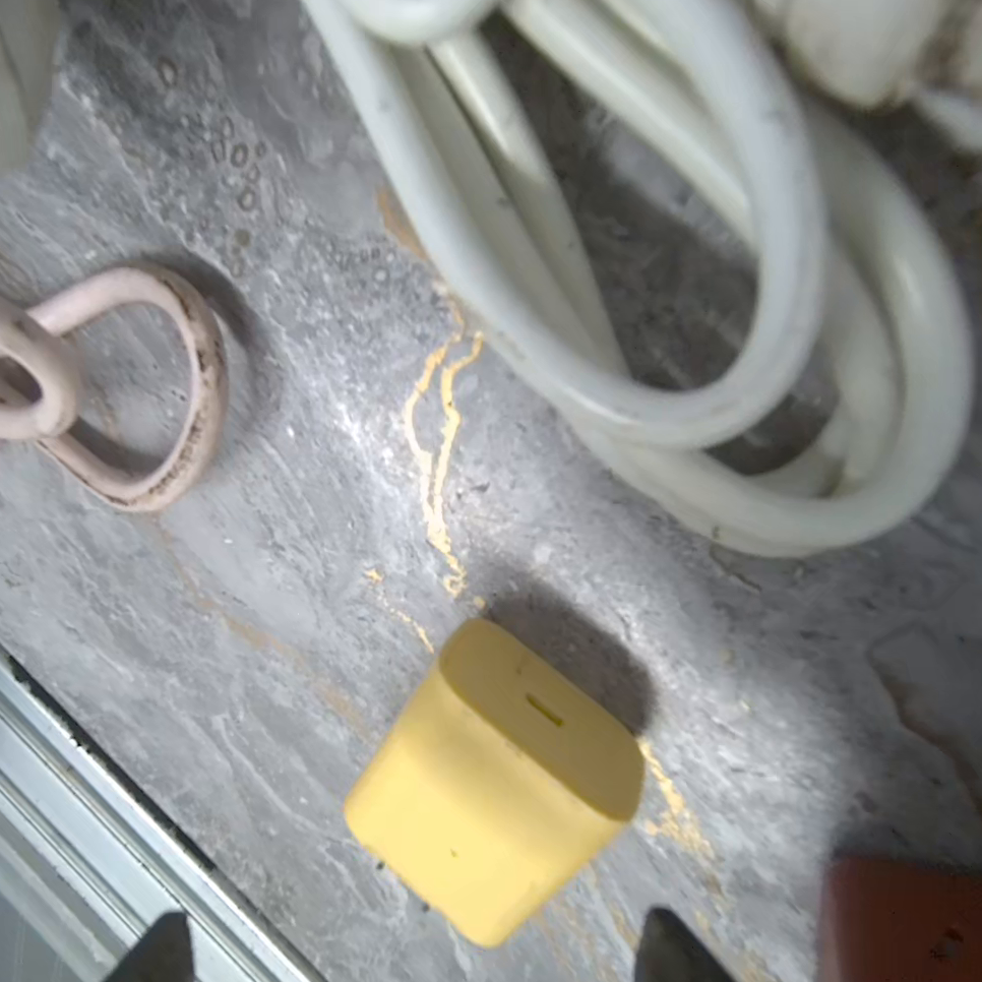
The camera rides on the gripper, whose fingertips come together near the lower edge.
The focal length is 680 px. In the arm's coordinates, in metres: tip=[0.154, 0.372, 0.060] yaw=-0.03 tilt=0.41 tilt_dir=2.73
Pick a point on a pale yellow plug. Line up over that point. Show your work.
Pale yellow plug: pixel (494, 794)
Going straight down, the gripper lands at: (487, 828)
Error right in the picture ≈ 0.001 m
Error up in the picture ≈ 0.007 m
Picture right, in the arm's axes = (cos(yaw), sin(yaw)) = (cos(-0.03), sin(-0.03)) = (1.000, -0.030)
Picture up, in the arm's axes = (-sin(yaw), cos(yaw)) = (0.030, 1.000)
Move = error right × picture right + error up × picture up = 0.001 × (1.000, -0.030) + 0.007 × (0.030, 1.000) = (0.001, 0.007) m
New position = tip + move = (0.154, 0.372) + (0.001, 0.007) = (0.155, 0.379) m
Distance to move = √(0.001² + 0.007²) = 0.007 m
Lined up already (within 0.02 m)? 0.007 < 0.02, so yes
